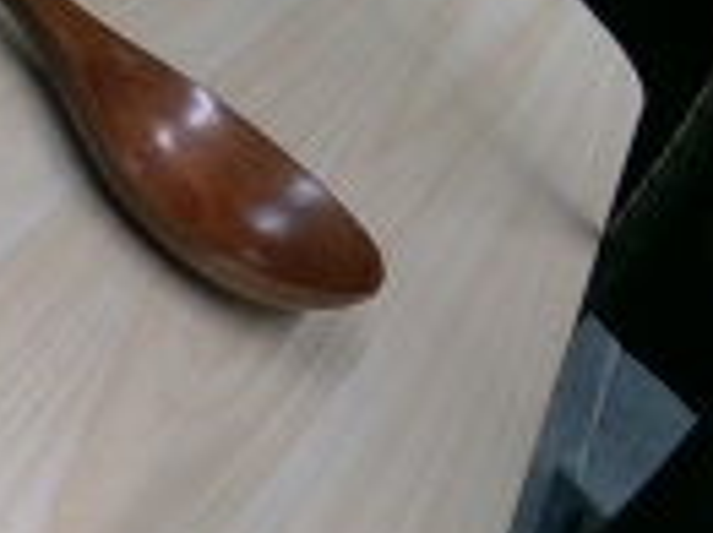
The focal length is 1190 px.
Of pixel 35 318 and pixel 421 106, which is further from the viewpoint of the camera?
pixel 421 106

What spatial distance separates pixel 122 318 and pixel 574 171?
0.213 meters

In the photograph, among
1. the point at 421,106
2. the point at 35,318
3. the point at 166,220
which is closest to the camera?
the point at 35,318

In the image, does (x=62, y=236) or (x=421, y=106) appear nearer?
(x=62, y=236)

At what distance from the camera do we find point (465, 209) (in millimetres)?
307

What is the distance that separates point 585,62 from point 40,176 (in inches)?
11.03

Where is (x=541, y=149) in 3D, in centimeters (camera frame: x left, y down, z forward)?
(-5.3, -3.4, 36.6)

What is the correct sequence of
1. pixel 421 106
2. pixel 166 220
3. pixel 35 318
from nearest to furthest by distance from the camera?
pixel 35 318
pixel 166 220
pixel 421 106

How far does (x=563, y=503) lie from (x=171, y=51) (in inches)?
51.30

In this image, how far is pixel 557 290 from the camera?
321 millimetres

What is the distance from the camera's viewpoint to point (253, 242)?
0.210 metres

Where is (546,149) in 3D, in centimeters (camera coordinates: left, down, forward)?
(-5.5, -3.4, 36.8)

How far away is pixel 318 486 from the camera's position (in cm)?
20.6

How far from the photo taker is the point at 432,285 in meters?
0.273

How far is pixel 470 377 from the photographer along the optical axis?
0.264 meters

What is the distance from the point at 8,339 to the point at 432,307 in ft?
0.385

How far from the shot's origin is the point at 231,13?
0.908 ft

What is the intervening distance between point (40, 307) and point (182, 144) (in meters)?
0.045

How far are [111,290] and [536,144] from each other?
0.199 meters

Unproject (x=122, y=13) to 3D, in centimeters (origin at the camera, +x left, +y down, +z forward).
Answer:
(4.9, -5.2, 24.5)

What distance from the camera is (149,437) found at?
0.183 metres

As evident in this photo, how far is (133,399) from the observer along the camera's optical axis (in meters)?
0.185

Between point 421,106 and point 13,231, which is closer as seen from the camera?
point 13,231
